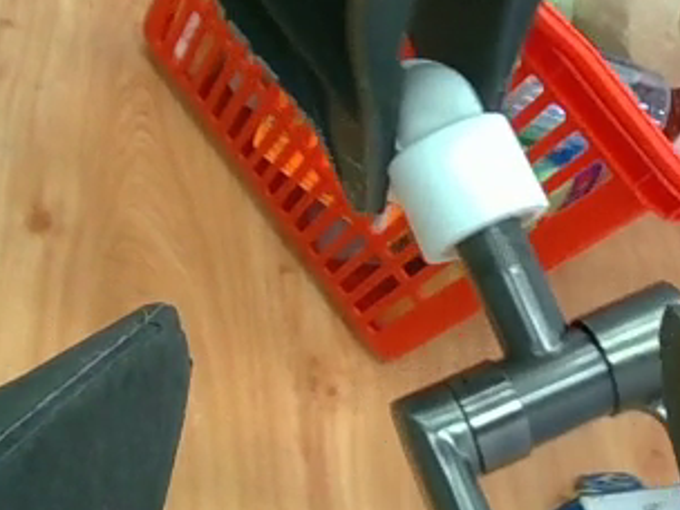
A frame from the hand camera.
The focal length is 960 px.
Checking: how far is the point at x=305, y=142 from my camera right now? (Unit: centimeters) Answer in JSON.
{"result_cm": 52.8}
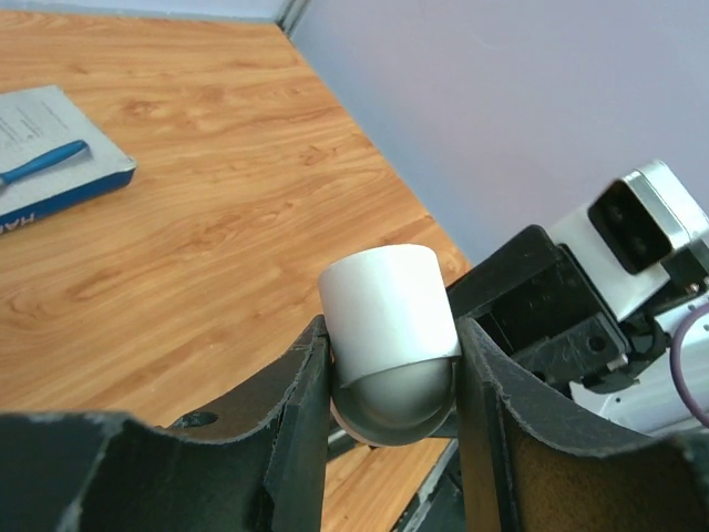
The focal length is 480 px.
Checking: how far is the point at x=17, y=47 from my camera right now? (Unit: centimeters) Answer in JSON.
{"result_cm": 55.3}
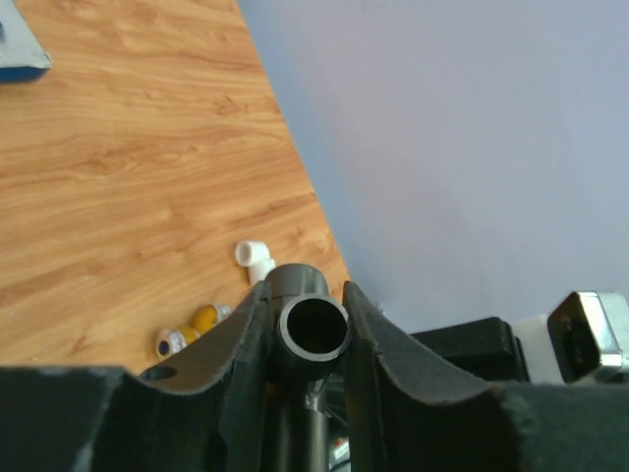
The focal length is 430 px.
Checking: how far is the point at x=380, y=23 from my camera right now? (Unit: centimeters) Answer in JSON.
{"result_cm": 73.1}
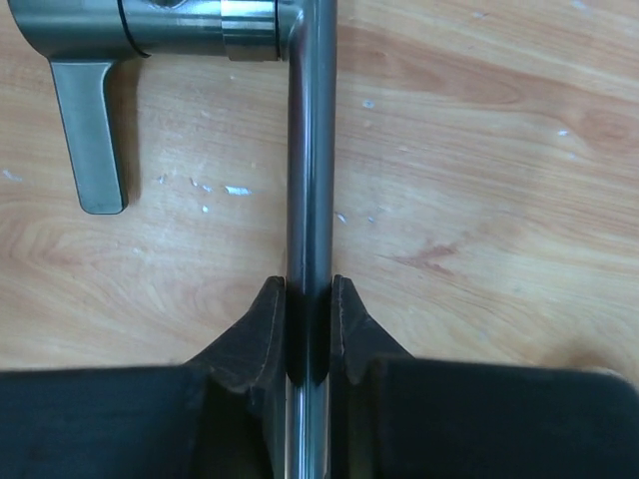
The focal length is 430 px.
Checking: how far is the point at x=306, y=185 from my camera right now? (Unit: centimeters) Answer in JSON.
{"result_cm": 12.0}
